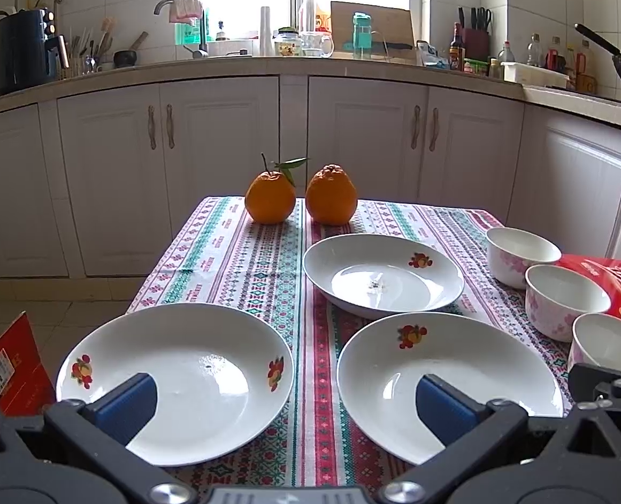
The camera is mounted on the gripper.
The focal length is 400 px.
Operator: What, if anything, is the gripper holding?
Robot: The gripper isn't holding anything.
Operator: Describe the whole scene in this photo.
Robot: A table in a kitchen is covered with a colourful patterned cloth and holds three white plates, two orange fruits and some white bowls or cups with pink decoration. Behind it are pale cupboards under a counter crowded with bottles, utensils and other kitchen items. Two gripper fingers with dark blue pads reach in from the bottom of the view.
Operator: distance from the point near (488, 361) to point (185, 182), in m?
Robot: 1.13 meters.
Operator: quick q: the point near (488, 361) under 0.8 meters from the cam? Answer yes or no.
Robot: Yes.
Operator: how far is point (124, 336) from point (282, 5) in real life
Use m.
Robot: 1.69 meters.
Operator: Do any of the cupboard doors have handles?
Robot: Yes, they do.
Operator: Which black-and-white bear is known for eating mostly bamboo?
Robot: The giant panda eats mostly bamboo.
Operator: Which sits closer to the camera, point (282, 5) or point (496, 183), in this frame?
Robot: Point (496, 183).
